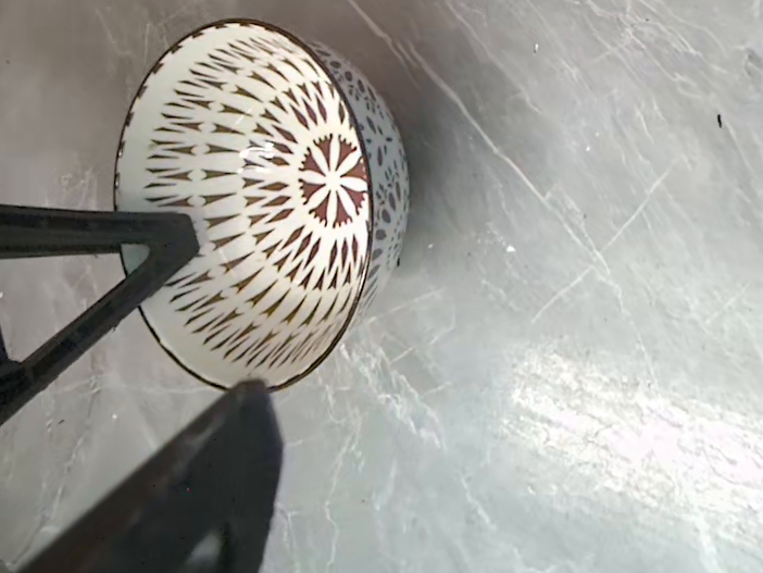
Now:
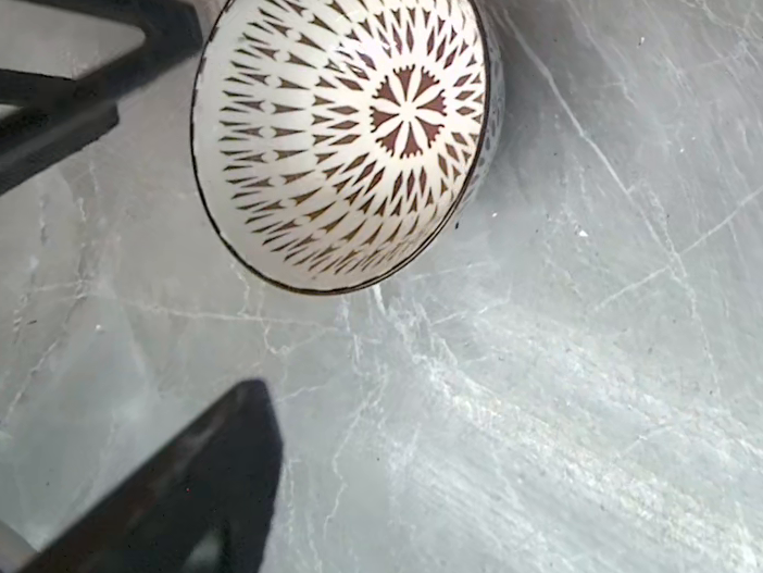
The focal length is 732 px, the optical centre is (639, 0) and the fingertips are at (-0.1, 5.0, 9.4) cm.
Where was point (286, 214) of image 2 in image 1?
[227, 305]
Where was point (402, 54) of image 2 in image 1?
[319, 125]
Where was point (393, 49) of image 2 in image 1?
[310, 121]
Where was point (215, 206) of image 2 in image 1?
[156, 315]
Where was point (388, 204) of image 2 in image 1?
[325, 277]
